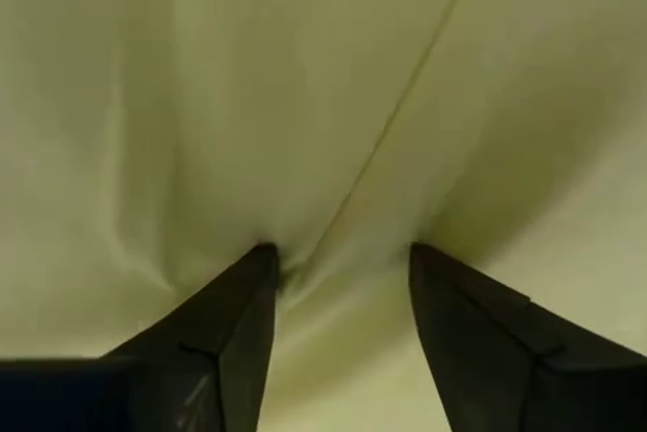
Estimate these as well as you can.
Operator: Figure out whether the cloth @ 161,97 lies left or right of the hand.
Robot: left
